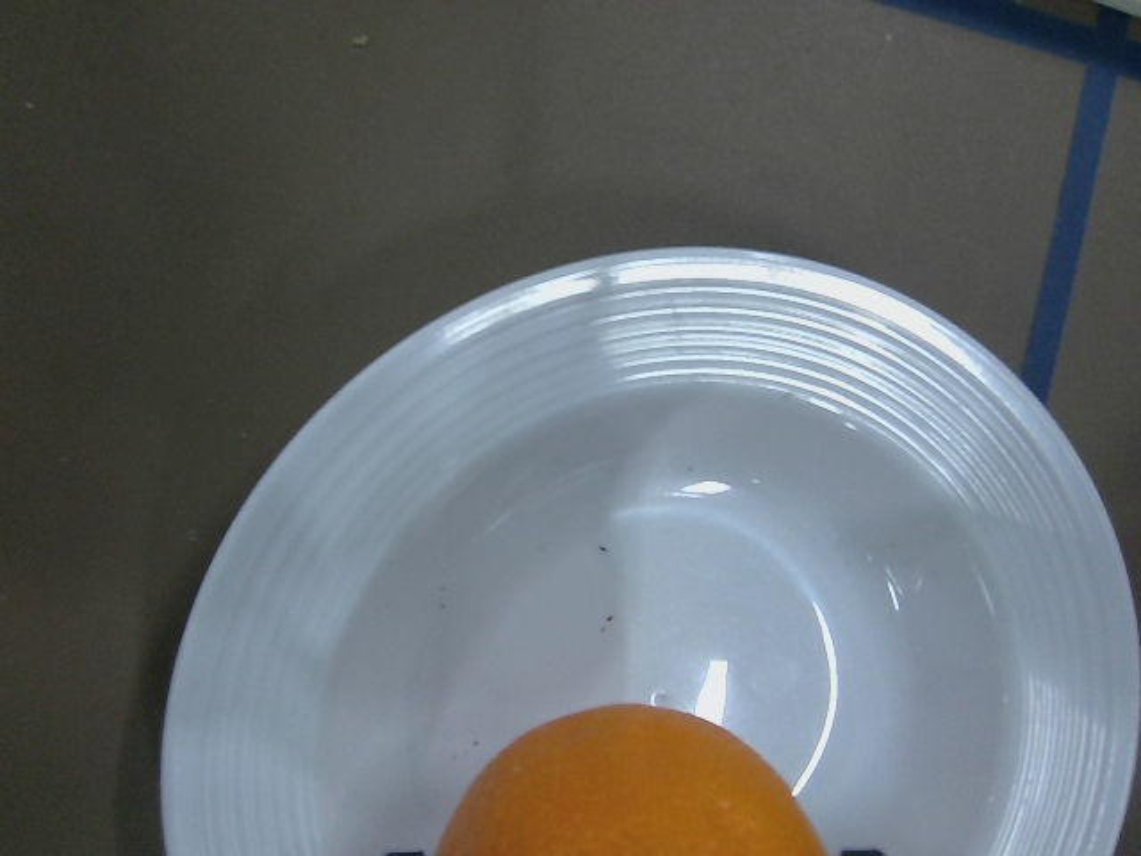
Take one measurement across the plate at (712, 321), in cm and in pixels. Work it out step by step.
Physical size ≈ 19.8 cm
Opposite edges: (218, 552), (1120, 552)
Size in pixels = 1120 - 218 = 902 px
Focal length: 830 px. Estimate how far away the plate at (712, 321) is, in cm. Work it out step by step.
Distance from the camera = focal length * physical size / size in pixels = 830 * 19.8 / 902 = 18.2 cm
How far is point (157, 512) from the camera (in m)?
0.19
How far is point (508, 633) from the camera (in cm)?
19.7
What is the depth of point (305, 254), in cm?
19.1
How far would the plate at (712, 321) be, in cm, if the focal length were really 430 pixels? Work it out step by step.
Distance from the camera = focal length * physical size / size in pixels = 430 * 19.8 / 902 = 9.4 cm
